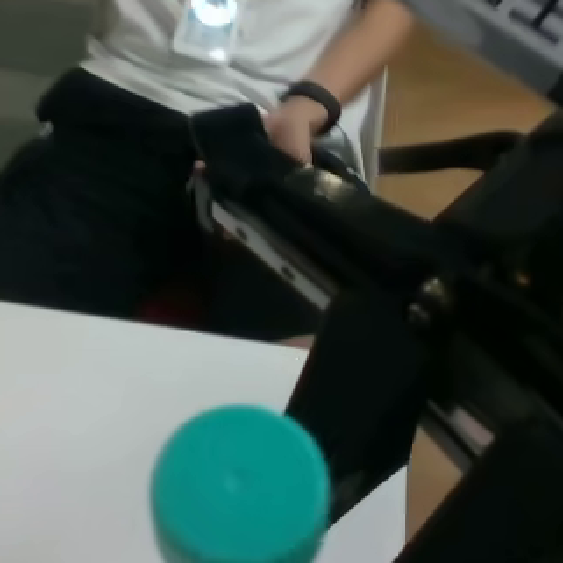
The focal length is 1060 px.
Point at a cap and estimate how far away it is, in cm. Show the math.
Position in the image: (237, 502)
Opposite edges: (151, 504), (328, 504)
Span in pixels = 328 - 151 = 177 px
Actual span ≈ 2.0 cm
Distance from the camera = focal length · actual span / span in pixels = 1060 · 2.0 / 177 = 12.0 cm
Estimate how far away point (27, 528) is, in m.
0.531
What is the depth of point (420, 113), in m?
2.195
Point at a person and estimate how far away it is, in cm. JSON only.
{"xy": [200, 23], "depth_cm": 99.8}
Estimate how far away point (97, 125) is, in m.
0.985
